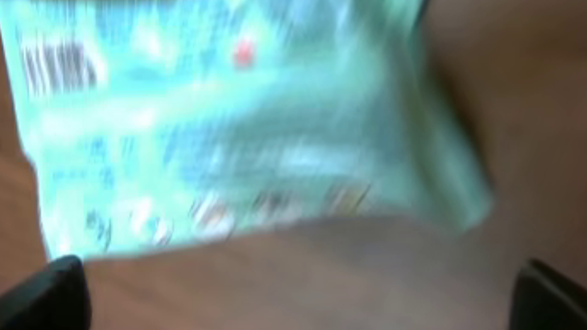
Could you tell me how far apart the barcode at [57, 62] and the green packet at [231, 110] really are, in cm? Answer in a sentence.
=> The distance from the barcode at [57, 62] to the green packet at [231, 110] is 5.5 centimeters.
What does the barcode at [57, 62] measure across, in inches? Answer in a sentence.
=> To grasp the barcode at [57, 62], the gripper must open about 0.6 inches.
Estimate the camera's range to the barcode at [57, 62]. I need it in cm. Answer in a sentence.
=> The camera is separated from the barcode at [57, 62] by 15.7 centimeters.
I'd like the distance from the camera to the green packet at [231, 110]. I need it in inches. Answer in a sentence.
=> The camera is separated from the green packet at [231, 110] by 5.6 inches.
